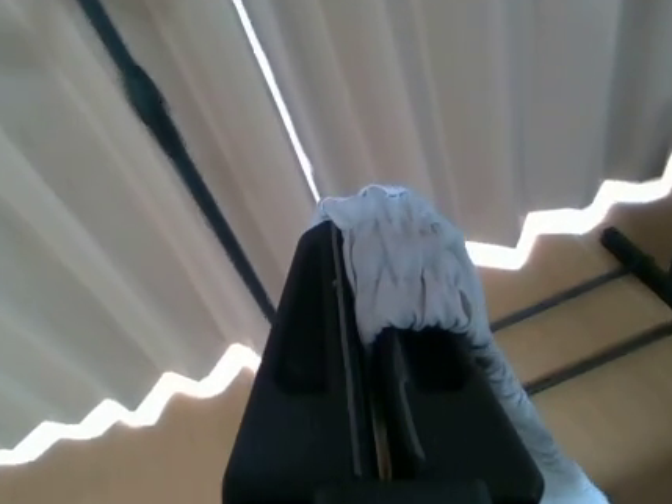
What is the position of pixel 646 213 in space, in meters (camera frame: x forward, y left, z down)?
(1.235, -0.723, -0.090)

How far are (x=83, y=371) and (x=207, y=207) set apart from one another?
74.1 cm

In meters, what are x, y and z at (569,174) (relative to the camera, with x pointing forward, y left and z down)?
(1.156, -0.510, -0.172)

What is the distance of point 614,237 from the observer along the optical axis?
47.70 inches

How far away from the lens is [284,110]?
85.8 cm

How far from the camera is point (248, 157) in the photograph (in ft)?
2.959

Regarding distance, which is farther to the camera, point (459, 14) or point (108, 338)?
point (108, 338)

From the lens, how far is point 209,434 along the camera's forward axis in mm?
1198

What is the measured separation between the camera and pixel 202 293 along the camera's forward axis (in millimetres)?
1107

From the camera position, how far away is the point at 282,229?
40.41 inches

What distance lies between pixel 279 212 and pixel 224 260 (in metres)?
0.143

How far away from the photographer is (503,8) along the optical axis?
0.865m

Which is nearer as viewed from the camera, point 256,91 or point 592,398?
point 256,91

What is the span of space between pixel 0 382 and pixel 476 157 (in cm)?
113.1

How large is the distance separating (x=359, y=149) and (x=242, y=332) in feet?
1.741

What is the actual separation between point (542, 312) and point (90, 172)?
3.133 feet

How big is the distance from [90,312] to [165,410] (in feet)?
1.215

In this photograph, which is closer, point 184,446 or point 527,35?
point 527,35

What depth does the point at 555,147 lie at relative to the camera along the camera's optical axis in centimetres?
109.9

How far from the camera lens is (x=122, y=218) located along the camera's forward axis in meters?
0.916

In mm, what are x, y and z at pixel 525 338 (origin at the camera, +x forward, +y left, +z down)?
(1117, -402, 186)
